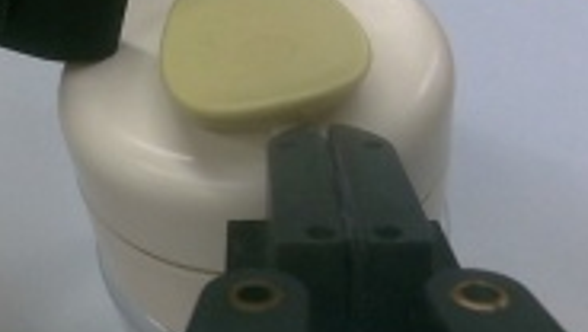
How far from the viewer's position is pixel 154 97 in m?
0.121

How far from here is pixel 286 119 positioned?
107 millimetres

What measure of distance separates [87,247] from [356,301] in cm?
19.5

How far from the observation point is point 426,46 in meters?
0.126

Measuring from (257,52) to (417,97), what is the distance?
1.07 inches

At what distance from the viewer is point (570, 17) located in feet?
1.058

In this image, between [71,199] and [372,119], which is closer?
[372,119]

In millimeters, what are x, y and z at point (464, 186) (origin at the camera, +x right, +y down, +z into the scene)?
(62, 7, 256)

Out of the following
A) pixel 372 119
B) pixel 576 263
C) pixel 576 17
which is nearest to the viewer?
pixel 372 119

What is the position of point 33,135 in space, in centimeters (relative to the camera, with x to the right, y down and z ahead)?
(-10.9, -1.3, 28.4)

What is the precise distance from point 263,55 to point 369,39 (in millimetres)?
18

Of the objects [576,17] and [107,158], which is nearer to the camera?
[107,158]

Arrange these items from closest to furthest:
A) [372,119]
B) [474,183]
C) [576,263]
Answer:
[372,119], [576,263], [474,183]

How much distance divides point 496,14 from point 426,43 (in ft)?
0.716

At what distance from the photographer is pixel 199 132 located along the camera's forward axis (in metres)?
0.113

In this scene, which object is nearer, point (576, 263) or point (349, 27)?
point (349, 27)

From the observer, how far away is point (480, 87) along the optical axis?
0.293m

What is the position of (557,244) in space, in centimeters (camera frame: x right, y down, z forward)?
(8.8, 2.6, 23.8)

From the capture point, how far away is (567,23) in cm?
31.9

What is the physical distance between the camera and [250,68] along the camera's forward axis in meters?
0.109

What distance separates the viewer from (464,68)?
30.2cm

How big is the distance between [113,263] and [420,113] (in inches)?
2.56
